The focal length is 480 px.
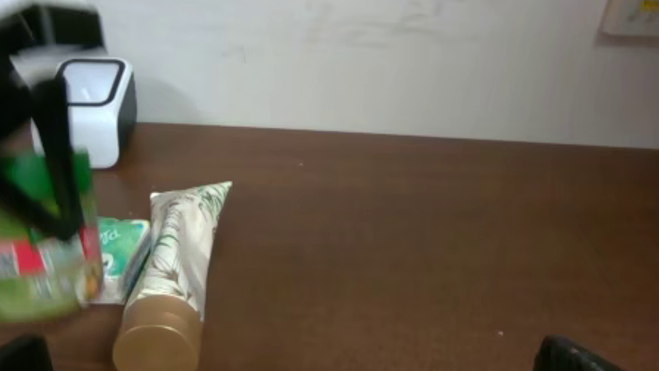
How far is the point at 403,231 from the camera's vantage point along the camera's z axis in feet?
1.453

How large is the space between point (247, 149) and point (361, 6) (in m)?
0.213

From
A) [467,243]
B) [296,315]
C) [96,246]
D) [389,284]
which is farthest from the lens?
[467,243]

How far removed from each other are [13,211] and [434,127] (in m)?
0.519

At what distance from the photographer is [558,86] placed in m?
0.612

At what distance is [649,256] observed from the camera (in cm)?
44.3

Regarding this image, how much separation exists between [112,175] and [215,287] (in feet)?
0.706

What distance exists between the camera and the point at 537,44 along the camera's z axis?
0.587 meters

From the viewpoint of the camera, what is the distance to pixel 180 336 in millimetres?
256

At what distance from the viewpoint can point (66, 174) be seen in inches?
8.94

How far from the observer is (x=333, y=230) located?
0.436m

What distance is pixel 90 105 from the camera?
484 millimetres

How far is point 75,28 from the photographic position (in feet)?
0.837

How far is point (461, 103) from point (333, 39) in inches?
7.20

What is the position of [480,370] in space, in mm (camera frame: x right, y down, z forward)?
(96, 118, 314)

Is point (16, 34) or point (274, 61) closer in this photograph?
point (16, 34)

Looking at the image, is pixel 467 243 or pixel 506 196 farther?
pixel 506 196

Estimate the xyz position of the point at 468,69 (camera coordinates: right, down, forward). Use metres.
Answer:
(0.168, -0.141, 0.600)

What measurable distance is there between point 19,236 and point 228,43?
38.3cm

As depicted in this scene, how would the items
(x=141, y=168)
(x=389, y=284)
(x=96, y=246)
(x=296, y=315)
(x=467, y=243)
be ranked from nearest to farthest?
(x=96, y=246) < (x=296, y=315) < (x=389, y=284) < (x=467, y=243) < (x=141, y=168)

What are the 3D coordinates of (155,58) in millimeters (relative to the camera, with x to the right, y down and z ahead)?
(-219, -160, 580)

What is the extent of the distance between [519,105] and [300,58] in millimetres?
283

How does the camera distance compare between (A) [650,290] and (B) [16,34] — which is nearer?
(B) [16,34]
